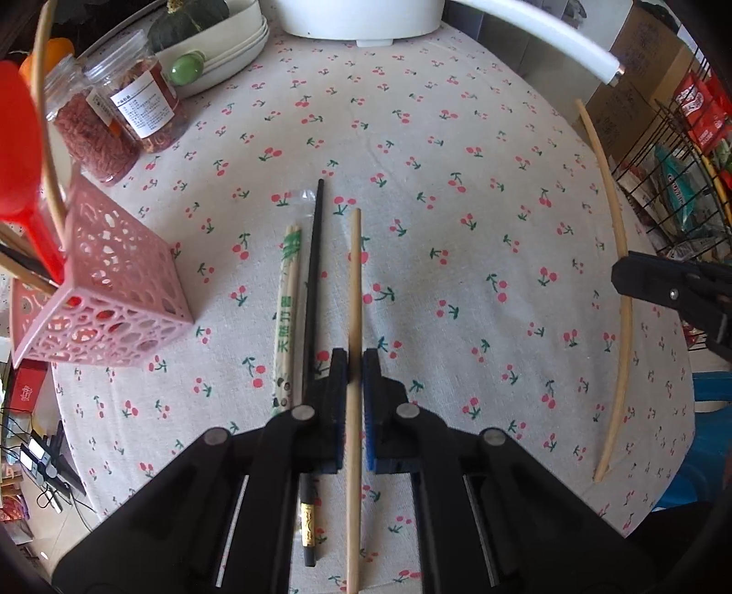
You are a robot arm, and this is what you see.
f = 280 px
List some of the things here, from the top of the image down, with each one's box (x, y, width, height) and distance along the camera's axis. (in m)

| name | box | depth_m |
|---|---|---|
| white bowl | [176, 27, 93, 71] | 0.195 |
| black chopstick | [299, 179, 25, 388] | 0.120 |

